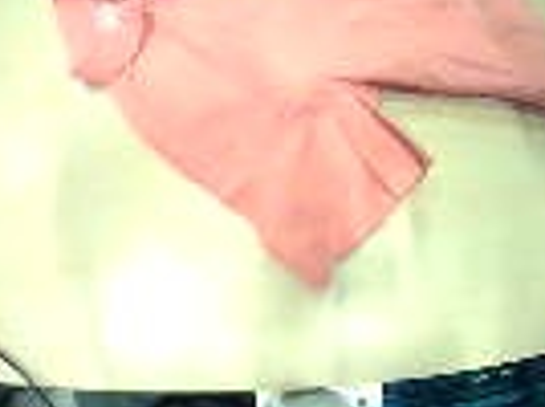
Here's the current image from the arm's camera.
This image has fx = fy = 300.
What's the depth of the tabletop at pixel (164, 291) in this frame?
0.262 metres.
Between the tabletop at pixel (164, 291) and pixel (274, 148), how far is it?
0.163 metres.
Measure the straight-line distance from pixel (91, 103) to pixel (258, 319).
0.279 metres.
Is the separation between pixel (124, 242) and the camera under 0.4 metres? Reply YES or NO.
YES.
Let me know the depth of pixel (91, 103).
0.290 metres.
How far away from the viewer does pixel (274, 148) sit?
0.281 metres.
